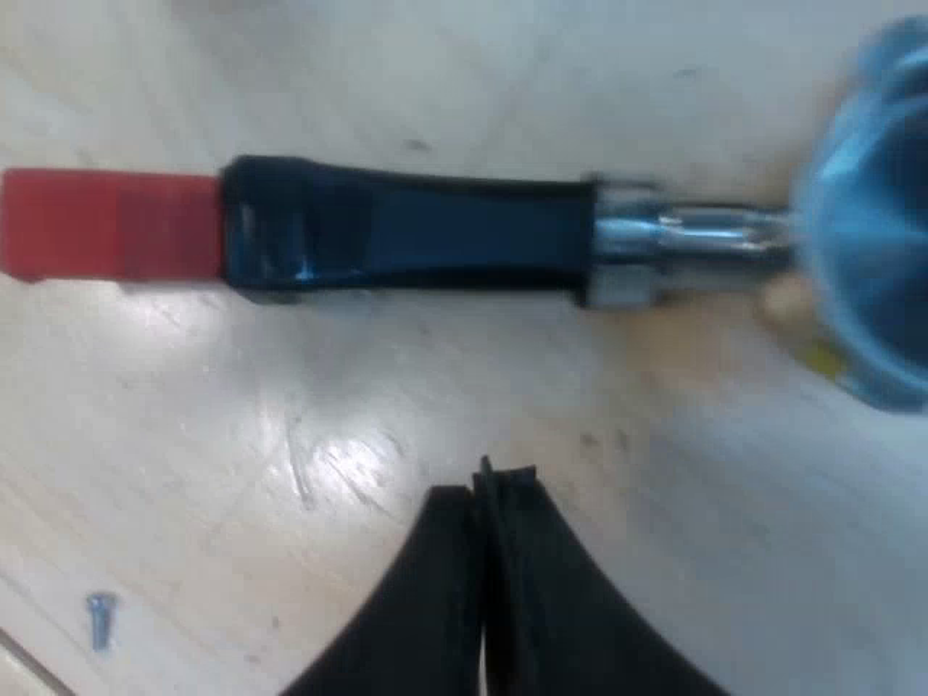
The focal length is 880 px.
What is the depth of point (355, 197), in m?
0.162
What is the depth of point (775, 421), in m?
0.178
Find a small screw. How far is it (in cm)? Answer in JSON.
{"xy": [99, 616], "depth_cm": 20.2}
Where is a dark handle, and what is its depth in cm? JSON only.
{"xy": [413, 232], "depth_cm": 16.1}
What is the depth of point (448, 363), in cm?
18.9
